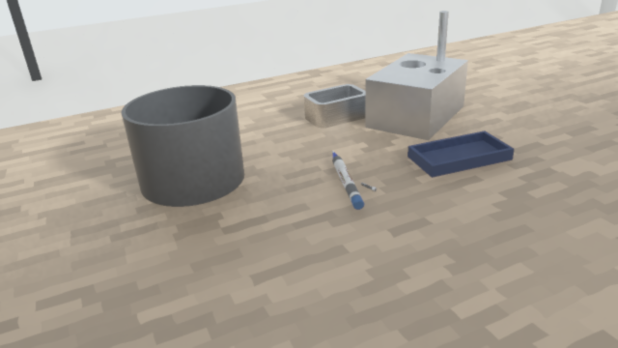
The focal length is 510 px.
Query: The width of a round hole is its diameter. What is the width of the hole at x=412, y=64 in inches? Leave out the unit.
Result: 1.3
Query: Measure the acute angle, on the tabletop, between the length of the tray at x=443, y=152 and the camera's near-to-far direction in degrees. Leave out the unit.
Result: 73
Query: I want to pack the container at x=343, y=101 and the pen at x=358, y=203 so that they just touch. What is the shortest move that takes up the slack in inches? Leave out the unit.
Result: 3.0
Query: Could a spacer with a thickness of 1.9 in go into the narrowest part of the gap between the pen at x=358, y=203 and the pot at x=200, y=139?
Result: yes
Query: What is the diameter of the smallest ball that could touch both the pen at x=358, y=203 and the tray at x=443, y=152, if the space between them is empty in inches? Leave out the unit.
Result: 2.8
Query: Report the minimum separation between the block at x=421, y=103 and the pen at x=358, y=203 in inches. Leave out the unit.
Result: 3.3
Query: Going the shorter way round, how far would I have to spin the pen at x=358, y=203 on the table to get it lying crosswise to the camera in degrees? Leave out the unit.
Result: 80
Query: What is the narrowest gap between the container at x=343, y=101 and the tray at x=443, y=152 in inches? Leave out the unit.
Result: 4.6
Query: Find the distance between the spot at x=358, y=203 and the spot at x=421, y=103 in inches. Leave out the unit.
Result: 6.8
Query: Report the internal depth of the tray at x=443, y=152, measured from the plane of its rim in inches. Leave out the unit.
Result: 0.4
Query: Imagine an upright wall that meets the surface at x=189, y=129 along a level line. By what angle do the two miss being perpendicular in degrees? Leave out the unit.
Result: 90
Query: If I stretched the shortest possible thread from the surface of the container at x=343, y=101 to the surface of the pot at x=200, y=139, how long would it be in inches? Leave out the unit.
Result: 4.9
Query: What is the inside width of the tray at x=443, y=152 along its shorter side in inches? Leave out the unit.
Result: 1.7
